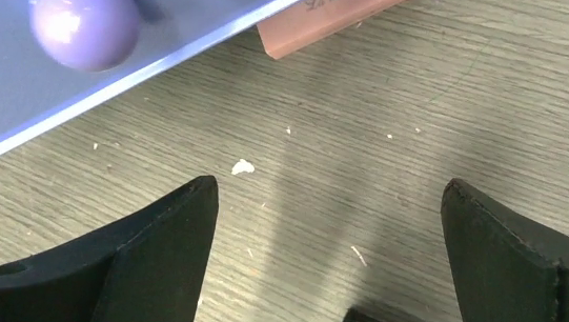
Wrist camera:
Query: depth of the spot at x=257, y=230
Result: Roughly 20.4 cm from the viewpoint.
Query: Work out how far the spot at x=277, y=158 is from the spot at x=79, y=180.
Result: Just about 10.7 cm.
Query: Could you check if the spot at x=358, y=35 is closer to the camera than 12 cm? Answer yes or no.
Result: no
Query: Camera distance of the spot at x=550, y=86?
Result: Depth: 16.4 cm.
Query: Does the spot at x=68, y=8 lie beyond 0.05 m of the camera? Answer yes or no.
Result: yes
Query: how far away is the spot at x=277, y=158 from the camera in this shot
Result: 20.3 cm.
